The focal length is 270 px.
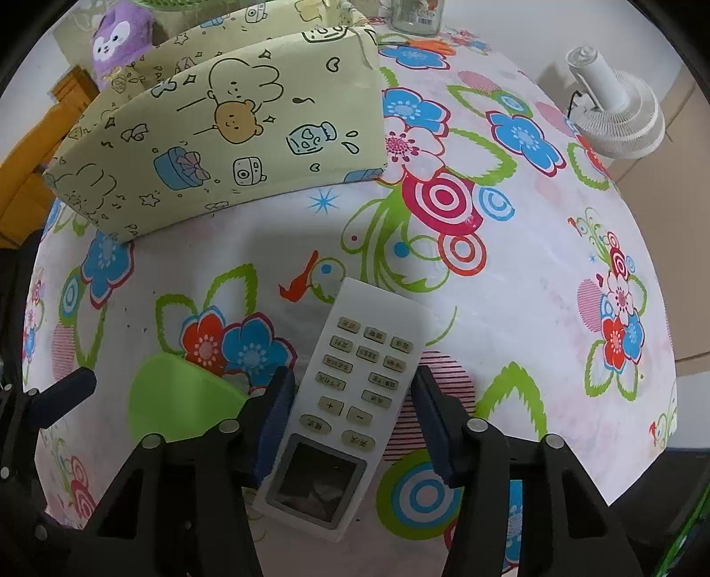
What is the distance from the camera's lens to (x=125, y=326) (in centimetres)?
13.9

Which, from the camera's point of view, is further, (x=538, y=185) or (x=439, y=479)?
(x=538, y=185)

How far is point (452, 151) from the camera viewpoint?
0.17m

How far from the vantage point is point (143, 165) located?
0.10 meters

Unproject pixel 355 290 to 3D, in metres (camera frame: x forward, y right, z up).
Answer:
(0.119, 0.001, 0.006)

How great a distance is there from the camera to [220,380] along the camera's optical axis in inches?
4.91

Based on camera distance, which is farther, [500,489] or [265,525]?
[265,525]

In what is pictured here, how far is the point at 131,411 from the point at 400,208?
0.21m

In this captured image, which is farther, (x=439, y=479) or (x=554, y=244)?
(x=554, y=244)

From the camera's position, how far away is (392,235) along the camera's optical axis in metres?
0.15

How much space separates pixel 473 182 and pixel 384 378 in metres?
0.14

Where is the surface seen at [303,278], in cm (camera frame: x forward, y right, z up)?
(14.3, -2.6, 1.3)

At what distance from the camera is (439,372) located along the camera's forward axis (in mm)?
129

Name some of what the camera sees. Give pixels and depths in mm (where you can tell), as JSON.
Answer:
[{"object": "white remote control", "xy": [347, 399], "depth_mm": 107}, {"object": "glass jar", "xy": [415, 18]}, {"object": "white desk fan", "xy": [616, 107]}, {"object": "green lid", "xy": [177, 396], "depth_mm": 121}]

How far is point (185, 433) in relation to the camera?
115 millimetres

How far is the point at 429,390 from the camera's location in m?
0.10

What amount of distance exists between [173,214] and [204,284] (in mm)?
54

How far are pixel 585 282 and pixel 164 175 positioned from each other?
27.0 cm
